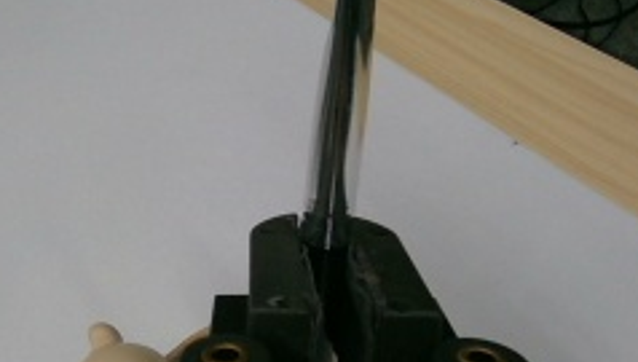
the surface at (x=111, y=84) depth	0.329 metres
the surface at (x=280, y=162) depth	0.285 metres
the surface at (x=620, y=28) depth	1.364 metres
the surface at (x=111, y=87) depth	0.327 metres
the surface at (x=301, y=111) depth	0.304 metres
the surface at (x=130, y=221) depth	0.272 metres
